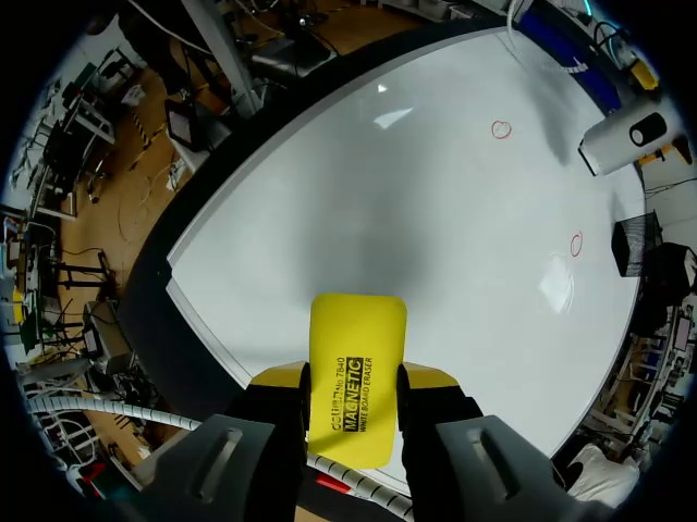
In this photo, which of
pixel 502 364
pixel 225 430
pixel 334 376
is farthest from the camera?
pixel 502 364

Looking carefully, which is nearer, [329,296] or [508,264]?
[329,296]

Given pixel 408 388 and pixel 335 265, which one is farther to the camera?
pixel 335 265

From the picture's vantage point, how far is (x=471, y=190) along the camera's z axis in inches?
7.19

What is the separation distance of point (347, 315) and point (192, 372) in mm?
199

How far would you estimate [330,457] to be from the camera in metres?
0.086

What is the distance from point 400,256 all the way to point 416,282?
0.025 m

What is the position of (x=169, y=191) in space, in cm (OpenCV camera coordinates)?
(-106.7, -42.8, 95.6)

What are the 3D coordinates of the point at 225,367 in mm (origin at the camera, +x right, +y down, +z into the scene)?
(-119, 94, 175)

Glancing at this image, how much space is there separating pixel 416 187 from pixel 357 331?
13.4 cm

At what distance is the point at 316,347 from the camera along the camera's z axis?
10.6cm

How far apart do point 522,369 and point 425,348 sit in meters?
0.120

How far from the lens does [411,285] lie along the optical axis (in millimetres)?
178

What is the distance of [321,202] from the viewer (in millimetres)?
183

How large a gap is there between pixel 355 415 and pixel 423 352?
9.4 centimetres

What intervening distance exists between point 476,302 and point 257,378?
17.5 cm

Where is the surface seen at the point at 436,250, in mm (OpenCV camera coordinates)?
(67, -13, 180)

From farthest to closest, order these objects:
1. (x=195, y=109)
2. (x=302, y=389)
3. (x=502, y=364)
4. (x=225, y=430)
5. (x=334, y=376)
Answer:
(x=195, y=109) → (x=502, y=364) → (x=334, y=376) → (x=302, y=389) → (x=225, y=430)

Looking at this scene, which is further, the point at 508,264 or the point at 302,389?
the point at 508,264

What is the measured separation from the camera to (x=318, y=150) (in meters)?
0.186

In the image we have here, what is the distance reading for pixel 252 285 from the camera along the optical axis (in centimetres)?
17.9

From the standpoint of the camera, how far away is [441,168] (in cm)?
18.4

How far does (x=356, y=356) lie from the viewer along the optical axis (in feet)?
0.347
